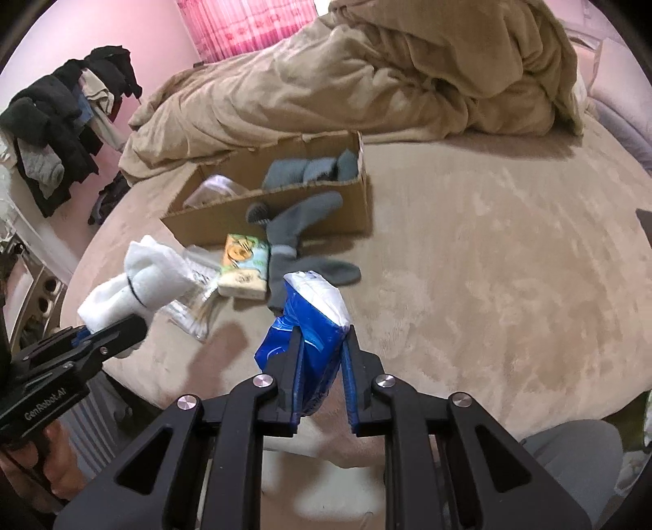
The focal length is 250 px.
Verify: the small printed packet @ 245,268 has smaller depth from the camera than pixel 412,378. No.
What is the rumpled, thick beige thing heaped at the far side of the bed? A blanket or duvet
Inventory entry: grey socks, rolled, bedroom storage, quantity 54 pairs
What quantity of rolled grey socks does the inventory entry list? 54 pairs
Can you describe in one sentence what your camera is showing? A gripper holds a blue and white packet over a beige-covered bed, where a cardboard box with rolled grey items, a pair of grey socks and a small printed packet lie near a rumpled blanket, while another gripper holds a white bundle on the left.
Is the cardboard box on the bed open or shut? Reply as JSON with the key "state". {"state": "open"}
